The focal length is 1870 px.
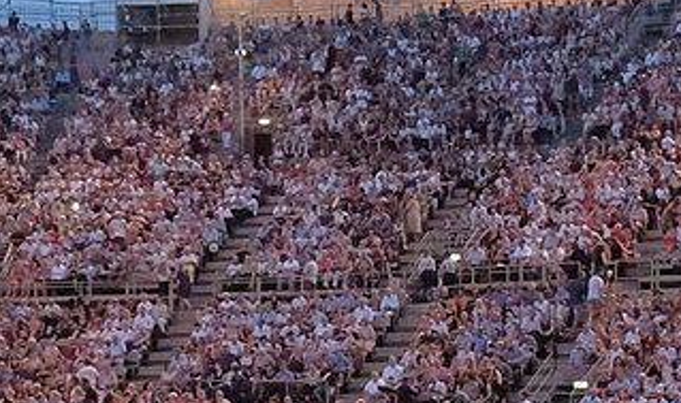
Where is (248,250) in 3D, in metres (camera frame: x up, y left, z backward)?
(-0.92, 1.71, -35.32)

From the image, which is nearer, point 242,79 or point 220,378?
point 220,378

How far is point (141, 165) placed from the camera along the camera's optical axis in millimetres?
39355

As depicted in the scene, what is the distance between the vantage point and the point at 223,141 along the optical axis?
41.2 metres

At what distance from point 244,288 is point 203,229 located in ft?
7.79

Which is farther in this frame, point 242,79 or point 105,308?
point 242,79

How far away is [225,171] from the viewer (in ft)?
127

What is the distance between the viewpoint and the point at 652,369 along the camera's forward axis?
25.9m

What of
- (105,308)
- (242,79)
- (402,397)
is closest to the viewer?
(402,397)

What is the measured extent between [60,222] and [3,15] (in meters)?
17.2

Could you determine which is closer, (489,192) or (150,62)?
(489,192)

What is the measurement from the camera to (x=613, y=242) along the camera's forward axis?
101ft

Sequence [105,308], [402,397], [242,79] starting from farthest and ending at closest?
[242,79], [105,308], [402,397]

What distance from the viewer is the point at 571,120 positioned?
38.7m

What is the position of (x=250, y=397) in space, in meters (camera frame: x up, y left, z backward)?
(-3.08, 1.40, -29.48)

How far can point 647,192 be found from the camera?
107 ft

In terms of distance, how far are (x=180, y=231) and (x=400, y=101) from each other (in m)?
7.22

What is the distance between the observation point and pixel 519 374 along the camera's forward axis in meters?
28.3

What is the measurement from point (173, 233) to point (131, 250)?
37.3 inches

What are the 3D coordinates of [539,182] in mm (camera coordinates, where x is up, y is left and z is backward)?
(361, -3698, -34690)

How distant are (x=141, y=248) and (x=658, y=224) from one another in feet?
31.8

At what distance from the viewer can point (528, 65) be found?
41.1 meters

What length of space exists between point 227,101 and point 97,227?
7.58 meters
